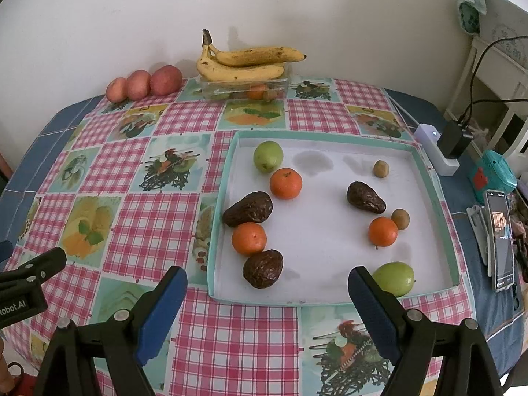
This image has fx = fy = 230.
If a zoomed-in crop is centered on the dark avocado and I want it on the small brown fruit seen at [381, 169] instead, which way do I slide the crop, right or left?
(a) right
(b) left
(a)
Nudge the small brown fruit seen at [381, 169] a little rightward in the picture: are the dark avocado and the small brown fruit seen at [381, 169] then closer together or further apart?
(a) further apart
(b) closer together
(a)
